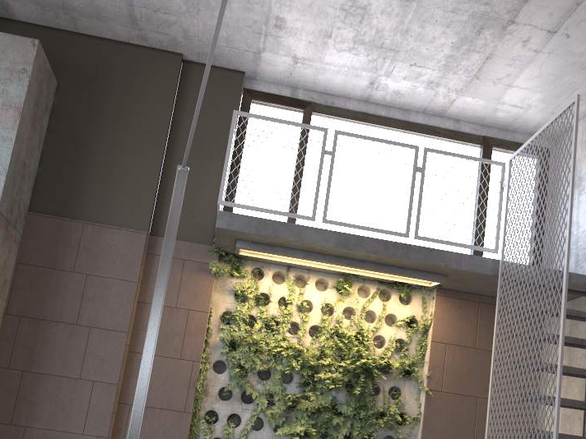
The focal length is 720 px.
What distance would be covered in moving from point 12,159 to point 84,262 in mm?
1174

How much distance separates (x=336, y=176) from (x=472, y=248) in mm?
1857

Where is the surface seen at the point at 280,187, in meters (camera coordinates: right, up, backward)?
(-0.13, 0.34, -7.87)

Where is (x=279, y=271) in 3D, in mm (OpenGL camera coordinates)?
(-142, -554, -7587)

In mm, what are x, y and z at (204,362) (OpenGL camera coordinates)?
(-891, -1438, -7199)

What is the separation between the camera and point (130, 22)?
7493 mm

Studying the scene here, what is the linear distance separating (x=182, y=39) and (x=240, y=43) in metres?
0.61

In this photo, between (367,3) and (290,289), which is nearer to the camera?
(367,3)

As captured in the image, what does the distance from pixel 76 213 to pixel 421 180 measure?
3389 millimetres

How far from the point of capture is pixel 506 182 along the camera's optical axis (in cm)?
692

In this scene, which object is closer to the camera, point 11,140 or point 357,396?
point 11,140

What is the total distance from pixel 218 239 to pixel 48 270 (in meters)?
1.66

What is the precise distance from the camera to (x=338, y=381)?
23.3ft

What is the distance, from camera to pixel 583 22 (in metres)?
6.32

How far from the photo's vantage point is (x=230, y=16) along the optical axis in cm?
710

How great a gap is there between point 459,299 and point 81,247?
387cm

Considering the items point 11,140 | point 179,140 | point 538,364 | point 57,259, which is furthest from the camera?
point 179,140

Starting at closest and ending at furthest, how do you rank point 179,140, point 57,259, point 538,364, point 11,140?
point 538,364
point 11,140
point 57,259
point 179,140

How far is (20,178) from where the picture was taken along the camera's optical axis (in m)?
6.85

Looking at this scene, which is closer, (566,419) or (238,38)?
(566,419)

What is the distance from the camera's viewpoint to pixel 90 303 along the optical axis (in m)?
7.00

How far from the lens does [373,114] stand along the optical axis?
8244 millimetres

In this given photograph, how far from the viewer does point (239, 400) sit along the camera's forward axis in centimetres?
712
